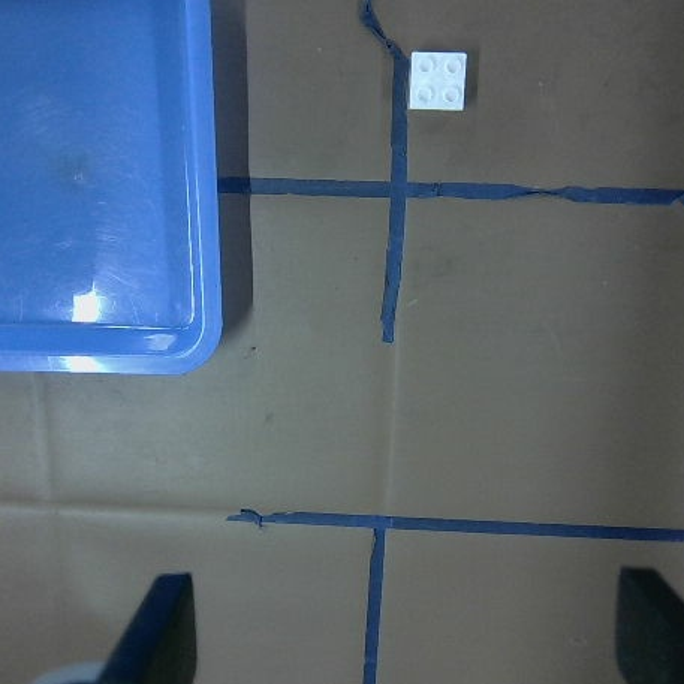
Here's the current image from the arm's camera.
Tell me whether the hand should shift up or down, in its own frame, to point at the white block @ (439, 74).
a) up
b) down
a)
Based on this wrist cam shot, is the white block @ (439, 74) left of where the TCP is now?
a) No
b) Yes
a)
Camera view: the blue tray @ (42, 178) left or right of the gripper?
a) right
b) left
b)
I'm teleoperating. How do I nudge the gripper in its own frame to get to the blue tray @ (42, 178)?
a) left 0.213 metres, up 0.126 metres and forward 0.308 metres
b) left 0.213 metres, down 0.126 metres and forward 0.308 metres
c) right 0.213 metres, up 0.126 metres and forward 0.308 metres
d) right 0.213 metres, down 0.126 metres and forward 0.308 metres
a)
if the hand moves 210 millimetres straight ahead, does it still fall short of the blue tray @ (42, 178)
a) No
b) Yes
b)
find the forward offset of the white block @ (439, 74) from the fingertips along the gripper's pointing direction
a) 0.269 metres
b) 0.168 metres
a)
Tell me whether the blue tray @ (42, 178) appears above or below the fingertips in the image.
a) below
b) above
b)
